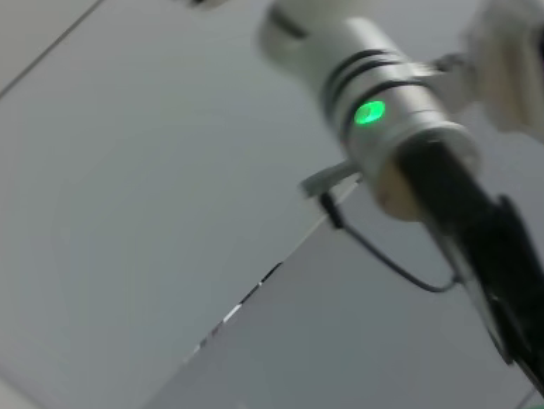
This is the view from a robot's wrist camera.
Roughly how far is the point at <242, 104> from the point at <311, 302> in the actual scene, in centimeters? Best guess: 25.4 cm.
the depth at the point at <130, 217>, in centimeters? Maybe 99.3 cm.
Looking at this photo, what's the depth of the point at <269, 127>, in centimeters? About 104.8 cm from the camera.
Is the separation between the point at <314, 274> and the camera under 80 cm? no
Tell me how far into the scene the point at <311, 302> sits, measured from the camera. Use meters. The camera is 1.027 m from the point at <311, 302>.
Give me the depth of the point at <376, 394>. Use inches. The point at <376, 394> sits about 34.7 in away.
